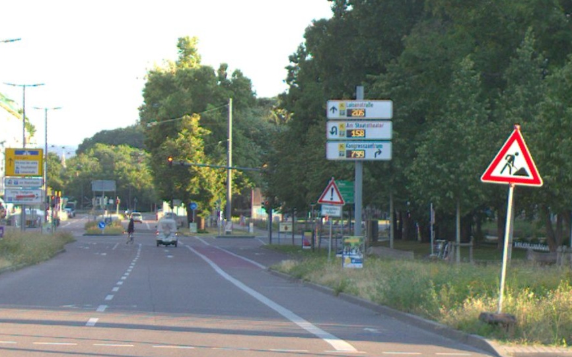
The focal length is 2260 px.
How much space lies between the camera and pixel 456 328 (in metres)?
34.3

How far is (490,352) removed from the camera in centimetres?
2975

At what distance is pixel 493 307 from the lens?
3588cm

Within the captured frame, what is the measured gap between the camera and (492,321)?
32101 mm
